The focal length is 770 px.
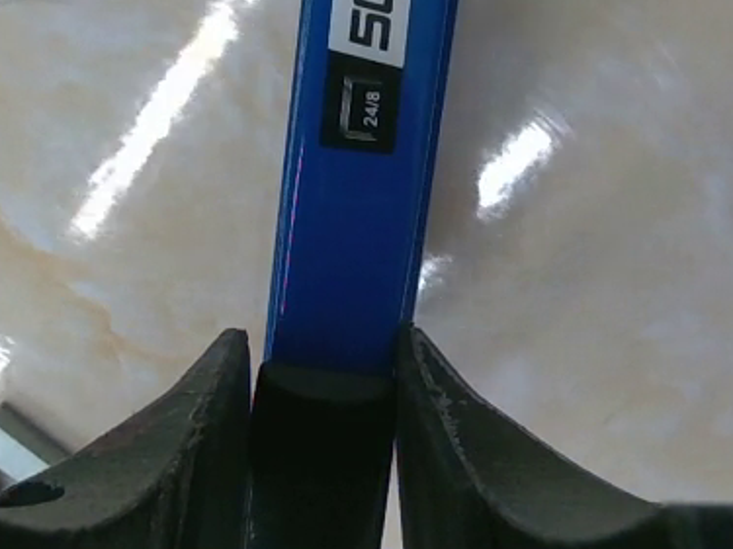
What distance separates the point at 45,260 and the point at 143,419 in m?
0.110

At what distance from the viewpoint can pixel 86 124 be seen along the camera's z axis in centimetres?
17.6

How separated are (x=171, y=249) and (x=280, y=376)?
6.5cm

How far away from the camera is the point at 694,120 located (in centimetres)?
17.0

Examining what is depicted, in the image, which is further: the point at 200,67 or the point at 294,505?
the point at 200,67

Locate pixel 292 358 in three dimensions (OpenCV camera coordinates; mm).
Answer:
(-13, 15, 139)

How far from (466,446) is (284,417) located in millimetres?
54

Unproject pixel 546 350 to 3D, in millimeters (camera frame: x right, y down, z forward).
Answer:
(45, 19, 195)

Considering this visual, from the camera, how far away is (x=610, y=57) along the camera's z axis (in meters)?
0.165

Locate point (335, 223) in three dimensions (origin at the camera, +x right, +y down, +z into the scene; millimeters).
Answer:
(-6, -9, 134)

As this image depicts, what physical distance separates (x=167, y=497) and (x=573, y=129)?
0.423 ft

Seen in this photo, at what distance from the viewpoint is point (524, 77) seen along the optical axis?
16.8cm

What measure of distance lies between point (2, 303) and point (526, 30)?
0.481 ft

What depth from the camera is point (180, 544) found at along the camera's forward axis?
0.225 ft

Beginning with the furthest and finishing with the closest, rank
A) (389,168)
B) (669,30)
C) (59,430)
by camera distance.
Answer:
(59,430), (669,30), (389,168)

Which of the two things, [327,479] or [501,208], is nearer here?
[327,479]

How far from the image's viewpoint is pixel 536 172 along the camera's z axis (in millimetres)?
176

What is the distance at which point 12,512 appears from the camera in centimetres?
6.4

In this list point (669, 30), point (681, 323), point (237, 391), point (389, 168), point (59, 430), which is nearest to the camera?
point (237, 391)

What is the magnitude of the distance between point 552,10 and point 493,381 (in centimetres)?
9.2

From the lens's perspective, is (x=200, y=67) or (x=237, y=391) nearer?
(x=237, y=391)

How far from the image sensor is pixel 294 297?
13.7 centimetres

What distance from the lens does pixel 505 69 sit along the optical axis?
0.167 m
